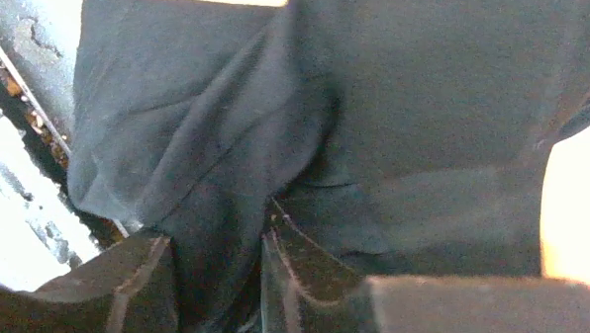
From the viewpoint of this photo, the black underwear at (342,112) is 0.147 metres away.
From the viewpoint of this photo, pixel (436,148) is 0.155 metres away.
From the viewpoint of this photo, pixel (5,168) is 0.139 metres away.
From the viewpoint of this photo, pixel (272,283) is 0.102 metres away.
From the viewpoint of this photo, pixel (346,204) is 0.166 metres away.
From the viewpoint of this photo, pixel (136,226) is 0.158 metres away.
